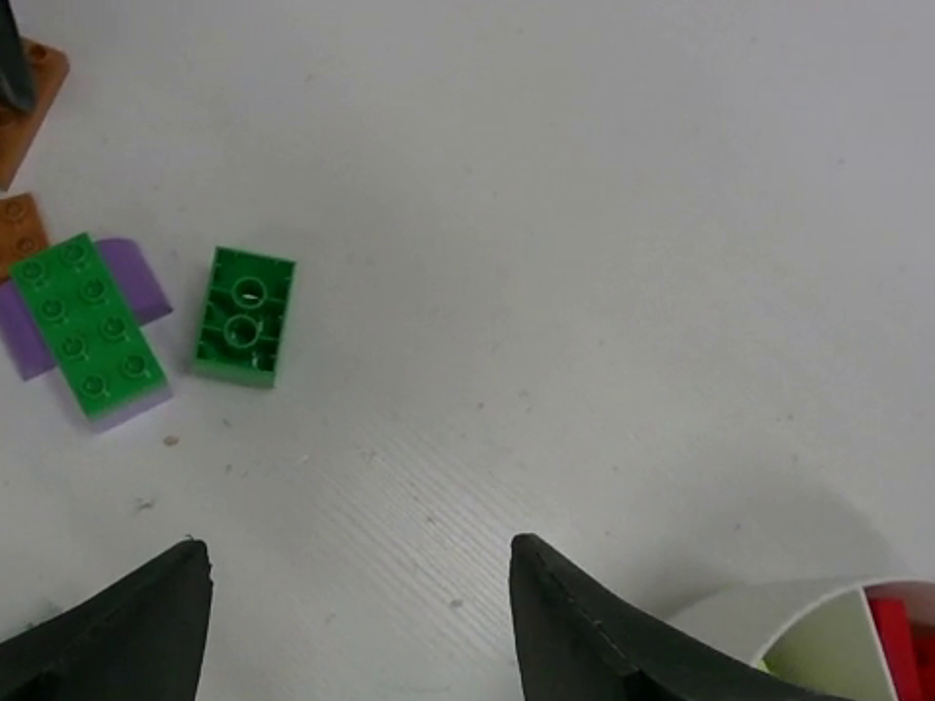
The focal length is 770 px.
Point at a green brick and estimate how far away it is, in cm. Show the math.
Position in the image: (250, 284)
Opposite edges: (232, 379), (257, 255)
Size in the image = sqrt((257 - 232)^2 + (379 - 255)^2) = 126 px
Physical size ≈ 5.1 cm
Depth = focal length * physical size / size in the image = 770 * 5.1 / 126 = 31.2 cm
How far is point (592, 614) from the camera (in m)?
0.100
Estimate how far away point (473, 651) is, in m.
0.305
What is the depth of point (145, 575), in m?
0.121
